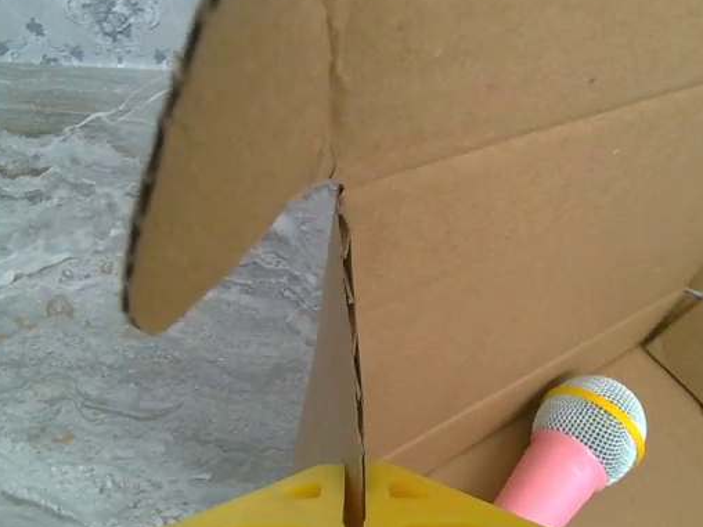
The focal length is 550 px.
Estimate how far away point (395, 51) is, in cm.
7.1
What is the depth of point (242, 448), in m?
0.267
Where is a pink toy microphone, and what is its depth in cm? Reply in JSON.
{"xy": [590, 426], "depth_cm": 25.2}
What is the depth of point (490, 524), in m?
0.068
